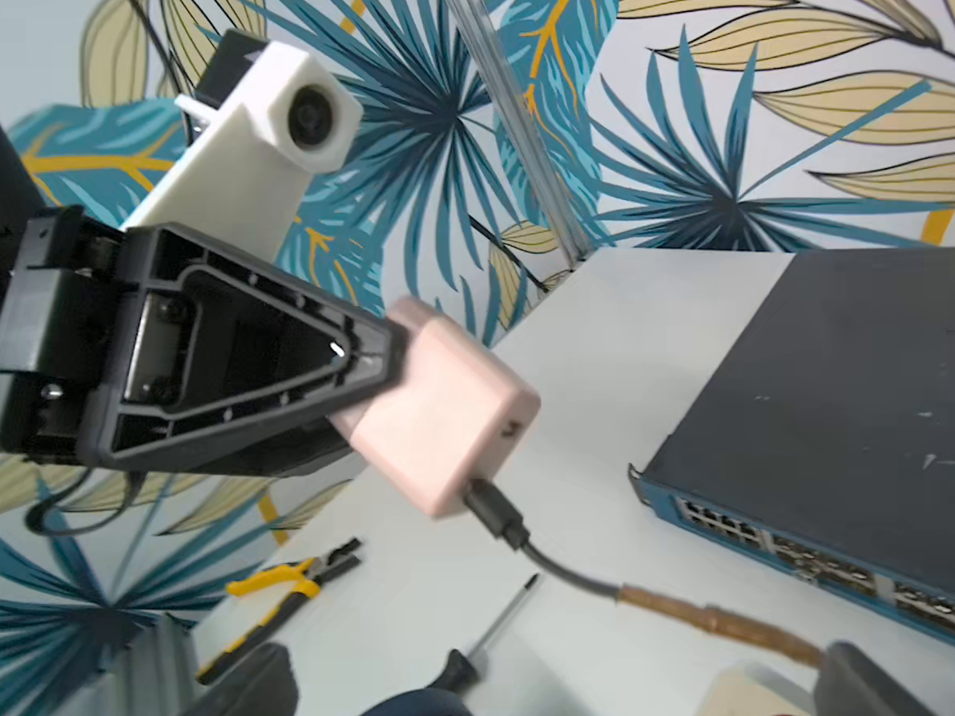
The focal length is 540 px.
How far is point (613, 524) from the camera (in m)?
0.44
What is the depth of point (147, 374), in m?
0.15
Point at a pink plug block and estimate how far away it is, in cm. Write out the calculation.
Position in the image: (439, 432)
Endpoints: (377, 467), (480, 345)
Span in pixels = sqrt((480 - 377)^2 + (467 - 345)^2) = 160 px
Real span: about 4.0 cm
Distance = focal length * real span / span in pixels = 540 * 4.0 / 160 = 13.5 cm
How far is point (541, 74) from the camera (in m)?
0.74
